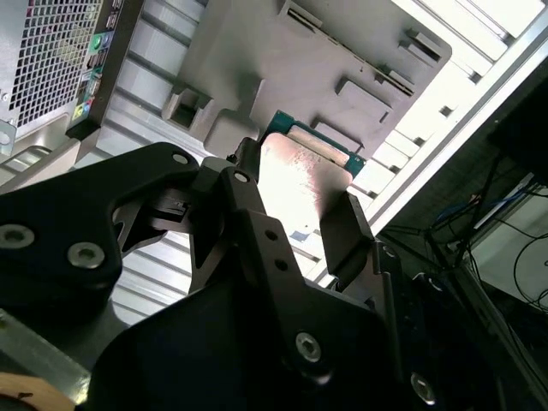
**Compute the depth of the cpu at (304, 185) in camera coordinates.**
15.1 centimetres

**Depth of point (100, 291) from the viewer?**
6.4 centimetres

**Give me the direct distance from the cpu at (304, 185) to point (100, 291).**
10.2 centimetres

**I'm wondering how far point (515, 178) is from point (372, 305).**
144.7 centimetres

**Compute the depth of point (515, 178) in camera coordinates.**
124.5 centimetres

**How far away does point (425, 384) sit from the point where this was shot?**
7.1 centimetres

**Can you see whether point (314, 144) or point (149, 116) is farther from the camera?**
point (149, 116)

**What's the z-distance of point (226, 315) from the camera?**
7.2 centimetres

